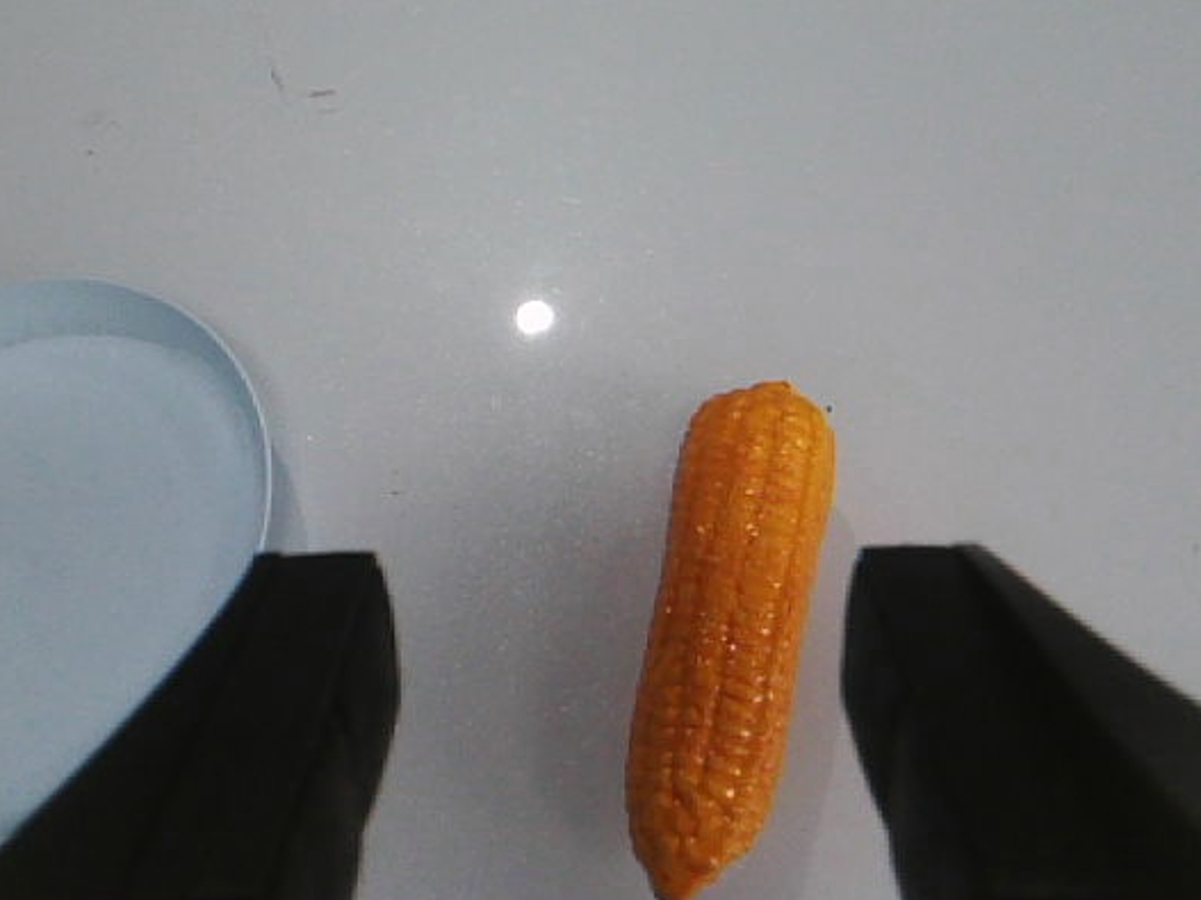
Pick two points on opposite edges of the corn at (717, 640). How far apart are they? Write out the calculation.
Physical size ≈ 3.9 cm
Opposite edges: (649, 629), (800, 655)
Size in the image = √((800 - 649)² + (655 - 629)²) = 153 px
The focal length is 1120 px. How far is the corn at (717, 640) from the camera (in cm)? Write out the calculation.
Depth = focal length × physical size / size in the image = 1120 × 3.9 / 153 = 28.5 cm
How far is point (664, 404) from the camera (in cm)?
36.7
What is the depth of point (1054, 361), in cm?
36.1
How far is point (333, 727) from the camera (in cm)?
9.0
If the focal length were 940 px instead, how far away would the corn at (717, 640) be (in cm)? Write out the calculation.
Depth = focal length × physical size / size in the image = 940 × 3.9 / 153 = 24.0 cm
